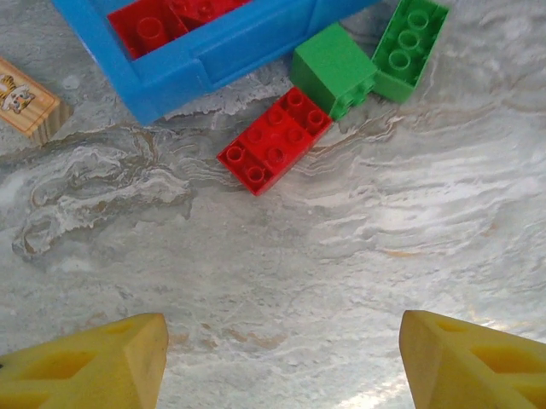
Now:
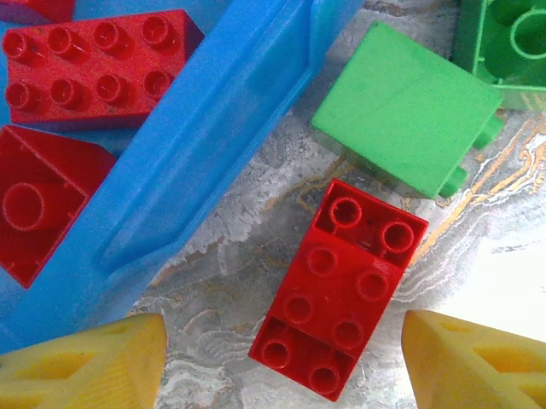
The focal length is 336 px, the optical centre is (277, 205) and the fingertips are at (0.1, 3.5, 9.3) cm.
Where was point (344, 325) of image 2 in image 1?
[276, 150]
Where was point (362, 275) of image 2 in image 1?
[292, 129]
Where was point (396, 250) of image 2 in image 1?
[313, 123]
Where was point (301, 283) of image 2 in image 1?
[261, 126]
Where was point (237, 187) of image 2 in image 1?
[239, 86]
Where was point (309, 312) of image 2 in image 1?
[260, 138]
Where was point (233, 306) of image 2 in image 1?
[210, 147]
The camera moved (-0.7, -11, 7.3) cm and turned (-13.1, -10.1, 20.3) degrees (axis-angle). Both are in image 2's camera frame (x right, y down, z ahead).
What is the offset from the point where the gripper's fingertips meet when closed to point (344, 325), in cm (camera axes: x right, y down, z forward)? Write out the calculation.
Match in image 1: (276, 150)
Lens distortion: small
Without the rotation = (276, 150) rotated by (13.1, 10.1, -20.3) degrees = (302, 60)
Parallax in y = 60 - 325 = -265 px
Pixels from centre = 60 - 205 = -145 px
Depth = (focal length * move down - pixels from centre * move ahead) / parallax = (336 * (-11) - (-145) * 7.3) / (-265) = (-3696 - (-1058.5)) / (-265) = -2637.5 / (-265) = 10.0 cm
Right of the camera = (x - centre x) * depth / focal length = (344 - 277) * 10.0 / 336 = 2.0 cm
Down from the camera = (y - centre y) * depth / focal length = (325 - 205) * 10.0 / 336 = 3.6 cm
Offset = (right, down, depth) - fingertips = (2.0, 3.6, 10.0) - (0.1, 3.5, 9.3) = (1.9, 0.1, 0.7) cm
If I closed now, would that point be between the fingertips? maybe
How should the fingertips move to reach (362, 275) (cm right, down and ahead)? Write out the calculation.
Match in image 1: (292, 129)
Lens distortion: small
Without the rotation = (292, 129) rotated by (13.1, 10.1, -20.3) degrees = (310, 30)
Parallax in y = 30 - 275 = -245 px
Pixels from centre = 30 - 205 = -175 px
Depth = (focal length * move down - pixels from centre * move ahead) / parallax = (336 * (-11) - (-175) * 7.3) / (-245) = (-3696 - (-1277.5)) / (-245) = -2418.5 / (-245) = 9.9 cm
Right of the camera = (x - centre x) * depth / focal length = (362 - 277) * 9.9 / 336 = 2.5 cm
Down from the camera = (y - centre y) * depth / focal length = (275 - 205) * 9.9 / 336 = 2.1 cm
Offset = (right, down, depth) - fingertips = (2.5, 2.1, 9.9) - (0.1, 3.5, 9.3) = (2.4, -1.4, 0.6) cm
If I closed now, would that point be between the fingertips? maybe
